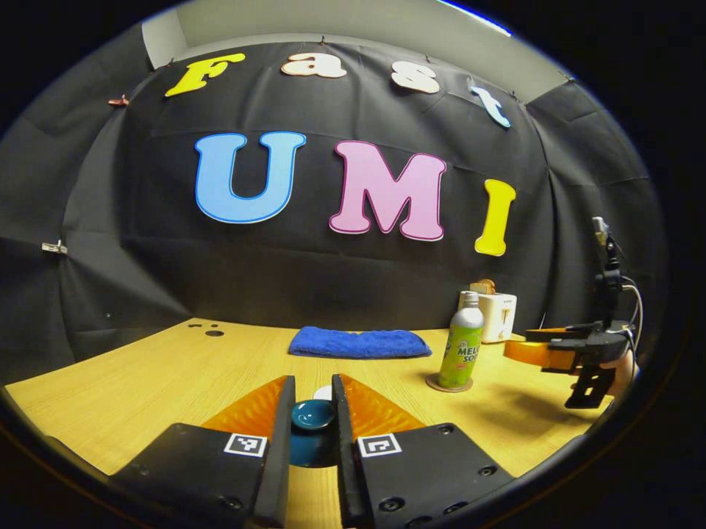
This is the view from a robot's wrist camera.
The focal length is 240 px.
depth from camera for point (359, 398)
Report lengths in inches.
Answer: Roughly 4 in.
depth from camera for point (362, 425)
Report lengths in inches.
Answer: Roughly 3 in.
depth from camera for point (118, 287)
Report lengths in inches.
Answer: Roughly 18 in.
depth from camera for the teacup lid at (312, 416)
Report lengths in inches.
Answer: Roughly 4 in.
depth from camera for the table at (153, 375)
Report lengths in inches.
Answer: Roughly 10 in.
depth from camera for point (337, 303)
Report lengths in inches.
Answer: Roughly 28 in.
